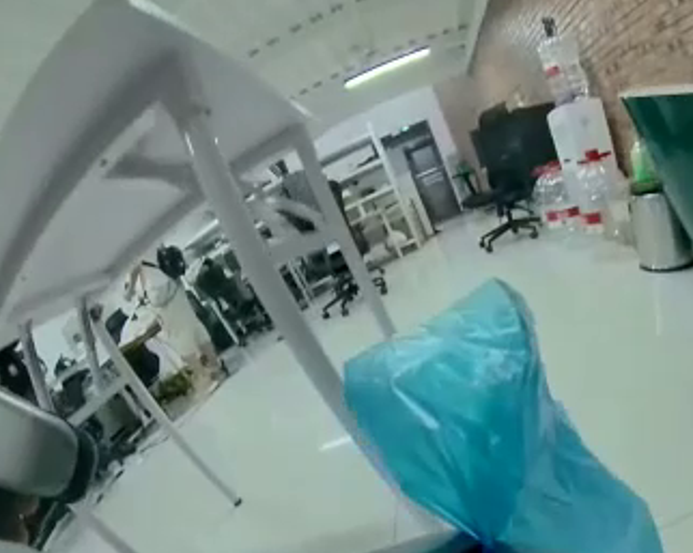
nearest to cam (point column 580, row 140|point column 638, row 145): point column 638, row 145
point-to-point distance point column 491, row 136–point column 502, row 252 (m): 1.11
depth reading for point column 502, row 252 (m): 2.22
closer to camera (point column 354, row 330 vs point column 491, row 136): point column 354, row 330
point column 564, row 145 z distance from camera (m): 1.75
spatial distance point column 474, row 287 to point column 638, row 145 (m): 1.08
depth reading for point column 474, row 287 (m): 1.72
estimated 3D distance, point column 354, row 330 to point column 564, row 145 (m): 1.81
